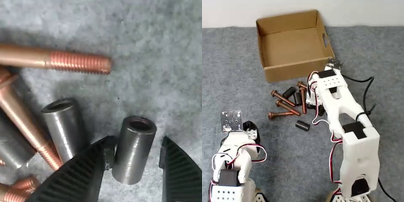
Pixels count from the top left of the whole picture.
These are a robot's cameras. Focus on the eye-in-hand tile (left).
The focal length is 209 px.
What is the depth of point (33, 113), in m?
0.117
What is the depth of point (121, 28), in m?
0.098
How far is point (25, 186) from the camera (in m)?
0.128
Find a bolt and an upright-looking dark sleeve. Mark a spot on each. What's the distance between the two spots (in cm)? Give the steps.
Bolt: at (19, 114), depth ≈ 10.6 cm
Upright-looking dark sleeve: at (135, 139), depth ≈ 10.2 cm
Offset across the image ≈ 5.9 cm
Depth offset = 10.6 - 10.2 = 0.4 cm
Straight-line distance = sqrt(offset across the image^2 + depth offset^2) = sqrt(5.9^2 + 0.4^2) = 5.9 cm
